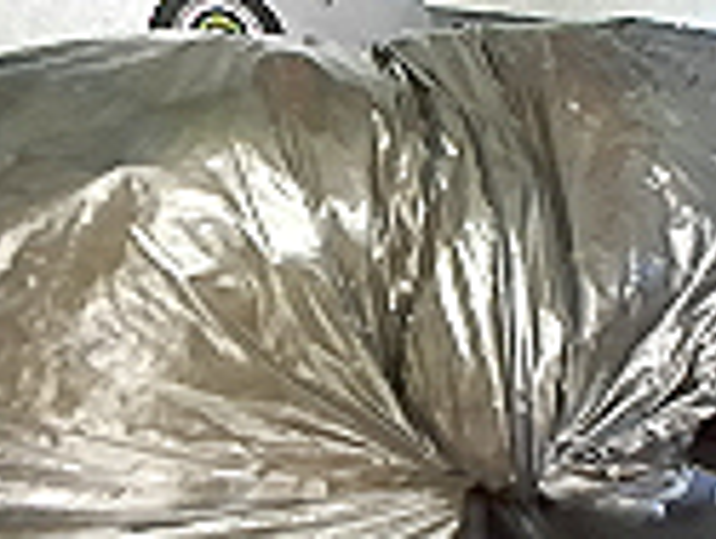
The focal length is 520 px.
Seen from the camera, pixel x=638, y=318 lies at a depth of 12.0 centimeters.
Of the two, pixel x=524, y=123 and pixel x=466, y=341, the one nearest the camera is pixel x=466, y=341.
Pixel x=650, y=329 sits 12.1 centimeters from the camera.
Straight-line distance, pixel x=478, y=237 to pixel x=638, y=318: 4.4 centimeters.
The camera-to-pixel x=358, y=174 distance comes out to 12.4 centimeters.
